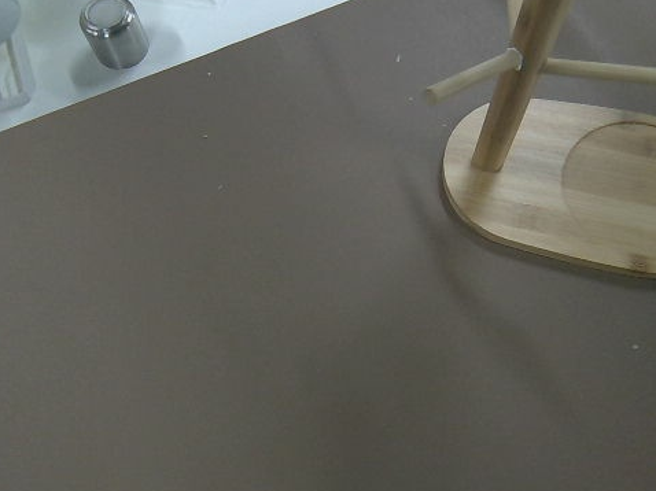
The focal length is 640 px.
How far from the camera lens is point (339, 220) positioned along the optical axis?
19.37 inches

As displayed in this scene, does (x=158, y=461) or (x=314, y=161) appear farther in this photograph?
(x=314, y=161)

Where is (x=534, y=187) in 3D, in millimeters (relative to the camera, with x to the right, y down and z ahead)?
(159, -45, 488)

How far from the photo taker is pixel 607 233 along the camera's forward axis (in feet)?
1.54

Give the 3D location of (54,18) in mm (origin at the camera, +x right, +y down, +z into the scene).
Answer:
(-302, -251, 714)

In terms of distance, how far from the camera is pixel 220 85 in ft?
1.79

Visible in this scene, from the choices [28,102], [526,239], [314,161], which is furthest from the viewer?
[28,102]

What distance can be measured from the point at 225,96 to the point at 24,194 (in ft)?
0.59

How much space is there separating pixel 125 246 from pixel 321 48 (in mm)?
237

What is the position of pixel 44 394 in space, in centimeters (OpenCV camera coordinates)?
(-19.8, 10.4, 44.7)

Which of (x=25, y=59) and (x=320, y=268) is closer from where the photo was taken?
(x=320, y=268)

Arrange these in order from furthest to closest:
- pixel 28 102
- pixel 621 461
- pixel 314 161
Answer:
1. pixel 28 102
2. pixel 314 161
3. pixel 621 461

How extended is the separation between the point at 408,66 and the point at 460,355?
253 millimetres

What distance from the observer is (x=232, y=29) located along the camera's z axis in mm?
699

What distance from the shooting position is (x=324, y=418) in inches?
17.02

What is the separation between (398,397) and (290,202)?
0.562 feet

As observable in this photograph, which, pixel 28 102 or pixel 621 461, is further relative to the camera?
pixel 28 102

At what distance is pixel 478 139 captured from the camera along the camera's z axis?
0.51 meters

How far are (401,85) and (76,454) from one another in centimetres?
37.7

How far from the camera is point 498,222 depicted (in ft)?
1.56

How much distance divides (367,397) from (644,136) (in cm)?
30.2

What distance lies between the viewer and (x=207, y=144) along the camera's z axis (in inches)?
20.63

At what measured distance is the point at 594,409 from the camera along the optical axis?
428 millimetres
